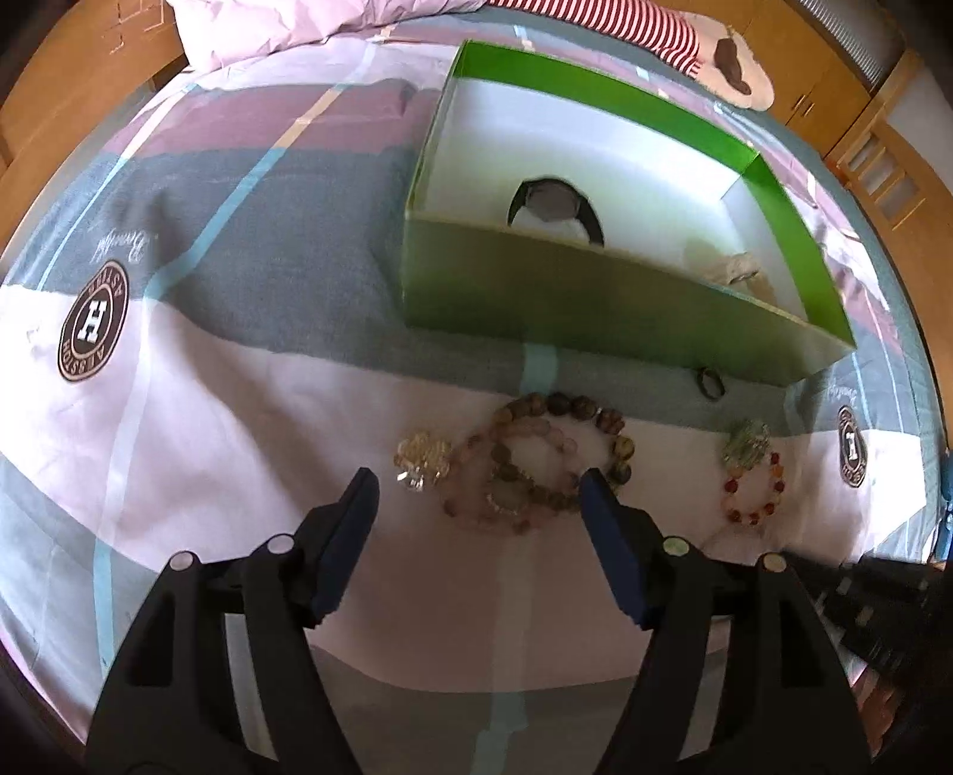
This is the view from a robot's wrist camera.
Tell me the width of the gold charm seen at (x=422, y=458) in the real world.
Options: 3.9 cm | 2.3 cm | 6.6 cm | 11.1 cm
2.3 cm
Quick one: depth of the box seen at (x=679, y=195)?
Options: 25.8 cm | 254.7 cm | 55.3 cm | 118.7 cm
25.8 cm
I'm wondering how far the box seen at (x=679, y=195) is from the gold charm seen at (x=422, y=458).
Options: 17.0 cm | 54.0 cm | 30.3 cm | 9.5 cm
30.3 cm
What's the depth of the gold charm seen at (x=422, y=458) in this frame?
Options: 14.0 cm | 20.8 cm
14.0 cm
